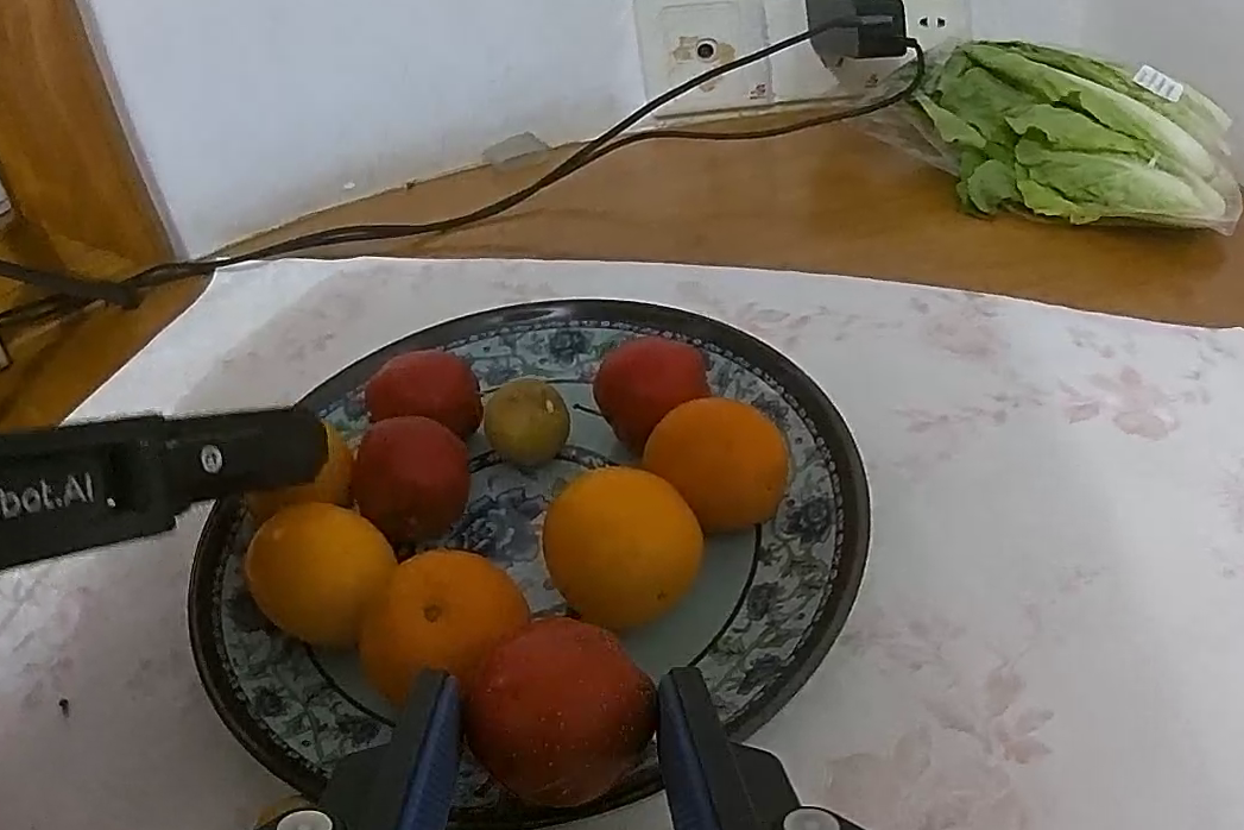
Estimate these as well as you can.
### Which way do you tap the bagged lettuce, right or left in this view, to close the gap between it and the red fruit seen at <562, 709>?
Left.

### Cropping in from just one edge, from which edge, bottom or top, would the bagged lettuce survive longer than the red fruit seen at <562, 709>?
Bottom.

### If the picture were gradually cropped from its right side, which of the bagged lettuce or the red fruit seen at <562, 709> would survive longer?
The red fruit.

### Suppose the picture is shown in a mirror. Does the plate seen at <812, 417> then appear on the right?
No.

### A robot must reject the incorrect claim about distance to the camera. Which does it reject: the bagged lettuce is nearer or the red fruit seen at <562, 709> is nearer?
The bagged lettuce is nearer.

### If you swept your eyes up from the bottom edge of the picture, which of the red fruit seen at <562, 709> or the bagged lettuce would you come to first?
The red fruit.

